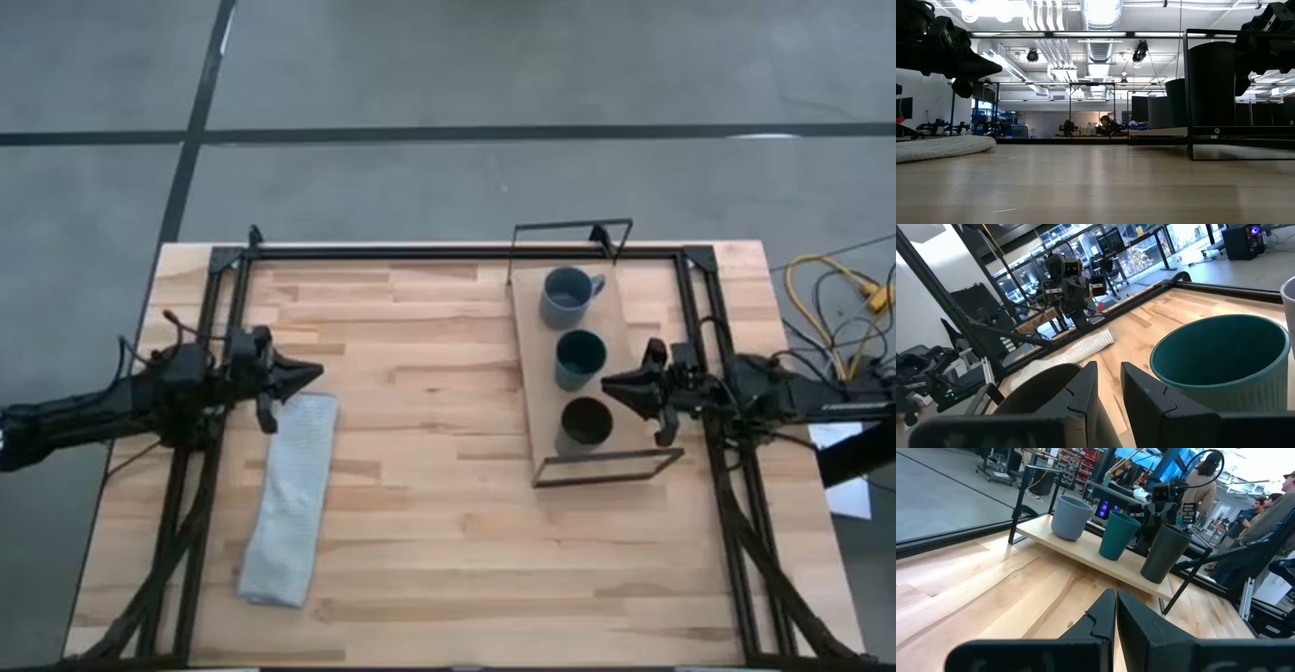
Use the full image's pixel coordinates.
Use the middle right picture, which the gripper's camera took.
| the green cup at (1220,348) forward distance from tips along the approach axis (inches) | 2.3 |
| end effector lateral offset to the green cup at (1220,348) (inches) | right: 3.7 |
